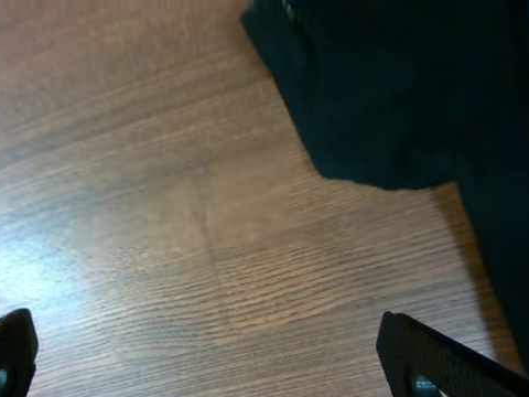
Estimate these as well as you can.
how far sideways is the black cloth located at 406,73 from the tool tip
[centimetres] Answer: Roughly 10.3 centimetres to the right for the black cloth located at 406,73.
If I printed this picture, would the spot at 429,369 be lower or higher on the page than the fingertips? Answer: The spot at 429,369 is lower in the picture.
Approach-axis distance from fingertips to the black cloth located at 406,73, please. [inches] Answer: That'd be 5.2 inches.
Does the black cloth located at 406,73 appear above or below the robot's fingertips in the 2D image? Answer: The black cloth located at 406,73 appears above the robot's fingertips in the 2D image.
